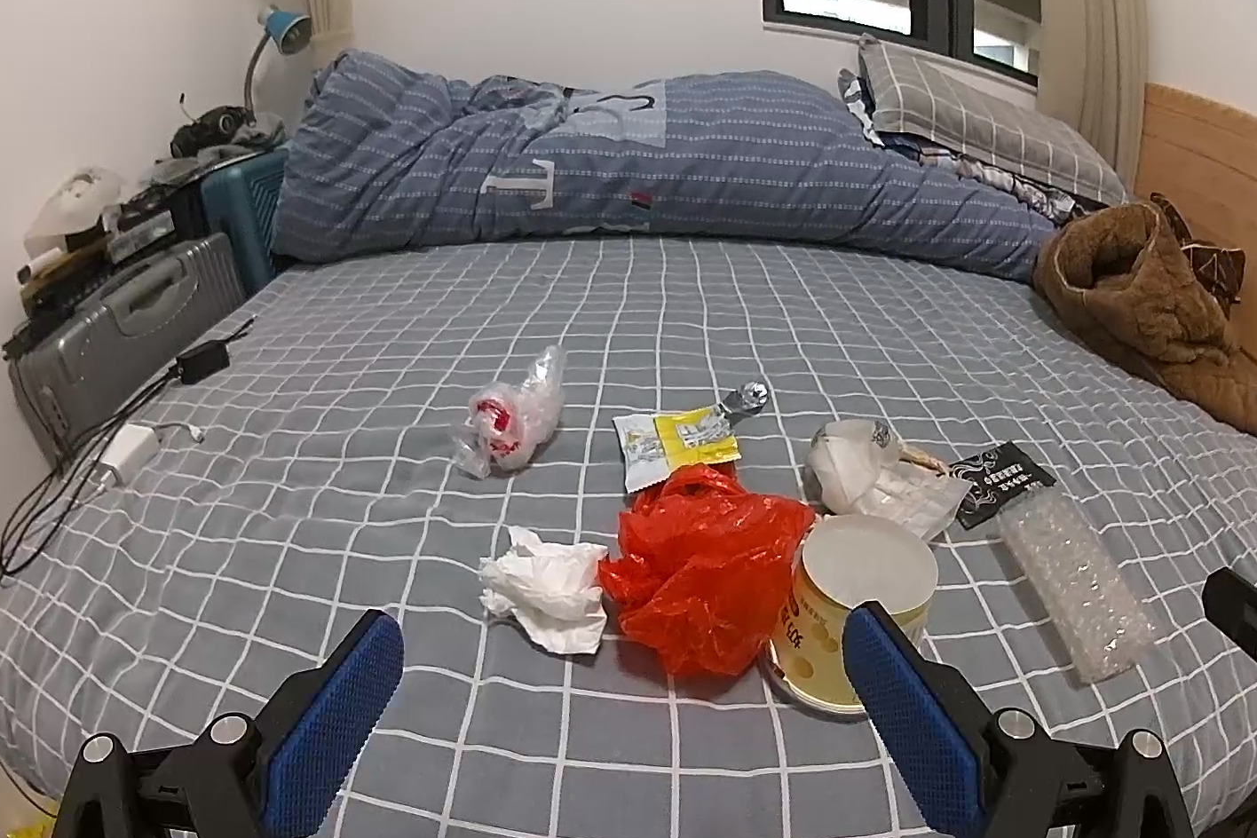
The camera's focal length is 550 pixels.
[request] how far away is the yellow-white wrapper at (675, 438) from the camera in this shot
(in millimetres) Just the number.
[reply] 372
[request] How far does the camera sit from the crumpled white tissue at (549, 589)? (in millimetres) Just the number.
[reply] 260
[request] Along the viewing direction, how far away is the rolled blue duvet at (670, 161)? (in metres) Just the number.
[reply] 0.777
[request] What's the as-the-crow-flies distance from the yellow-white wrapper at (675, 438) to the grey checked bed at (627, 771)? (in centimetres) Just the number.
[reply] 22.5
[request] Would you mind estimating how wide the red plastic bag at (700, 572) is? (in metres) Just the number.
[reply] 0.083
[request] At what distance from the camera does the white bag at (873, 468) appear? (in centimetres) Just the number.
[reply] 31.6
